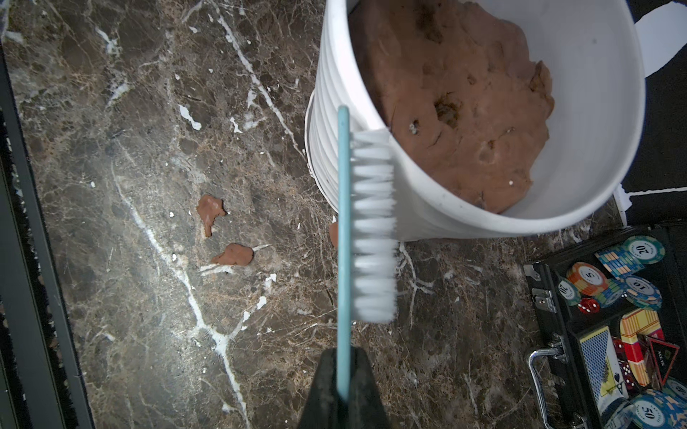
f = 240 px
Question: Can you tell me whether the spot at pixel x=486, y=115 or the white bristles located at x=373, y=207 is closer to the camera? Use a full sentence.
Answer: Of the spot at pixel x=486, y=115 and the white bristles located at x=373, y=207, the camera is closer to the white bristles located at x=373, y=207.

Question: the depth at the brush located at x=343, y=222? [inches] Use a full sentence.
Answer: In camera coordinates, the brush located at x=343, y=222 has a depth of 3 inches.

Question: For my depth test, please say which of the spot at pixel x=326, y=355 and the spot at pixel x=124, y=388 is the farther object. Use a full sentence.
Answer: Between the spot at pixel x=326, y=355 and the spot at pixel x=124, y=388, the more distant from the lens is the spot at pixel x=124, y=388.

